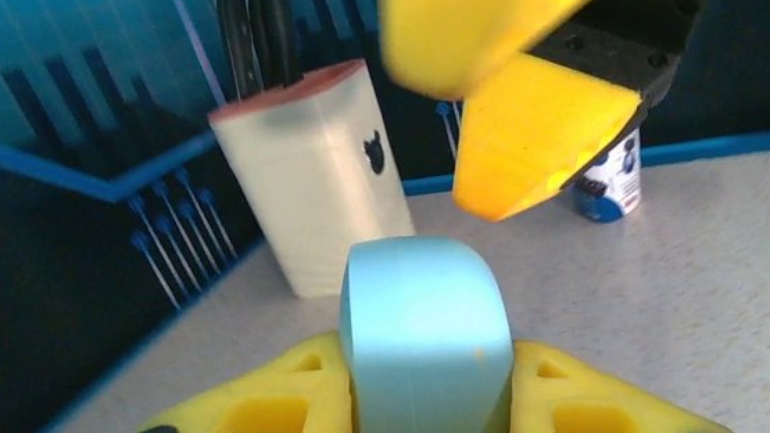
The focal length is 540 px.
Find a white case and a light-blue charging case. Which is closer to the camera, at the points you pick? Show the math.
White case: pixel (292, 143), depth: about 46.9 cm
Light-blue charging case: pixel (423, 325), depth: about 7.7 cm
Compare the depths: 7.7 < 46.9
Closer to the camera: light-blue charging case
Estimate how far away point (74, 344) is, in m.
0.527
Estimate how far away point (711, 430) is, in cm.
6.3
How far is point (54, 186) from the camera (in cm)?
52.8
